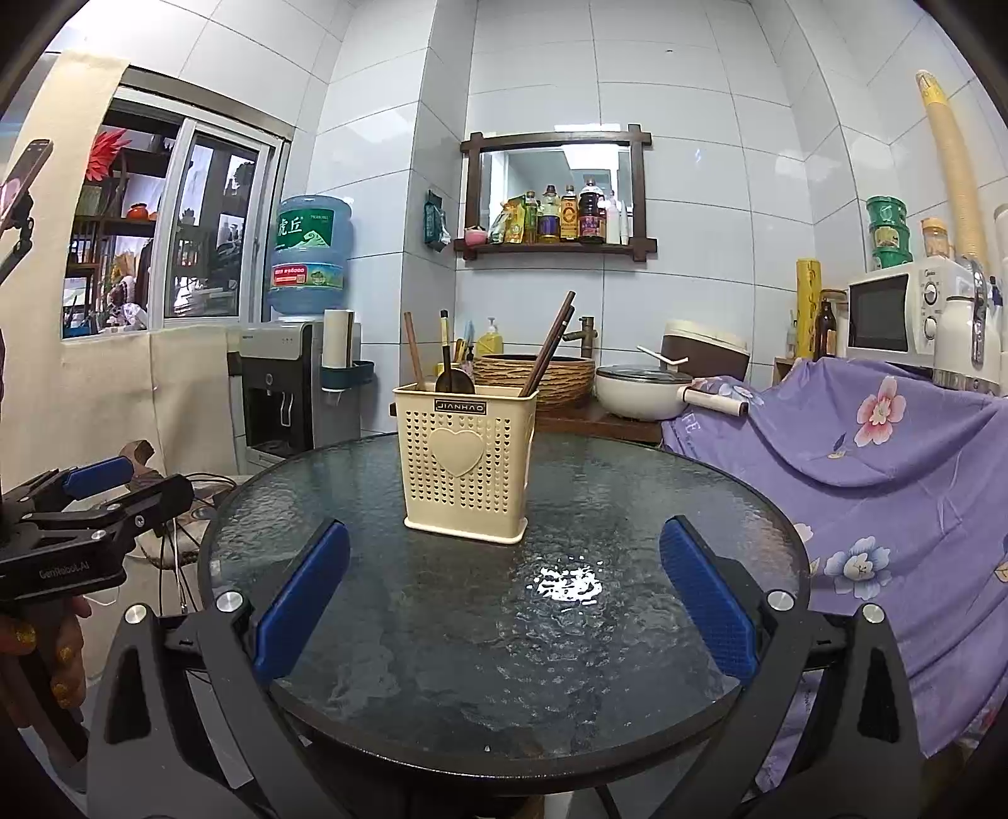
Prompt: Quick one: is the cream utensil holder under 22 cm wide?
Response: Yes

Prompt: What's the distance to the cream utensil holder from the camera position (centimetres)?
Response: ~38.1 cm

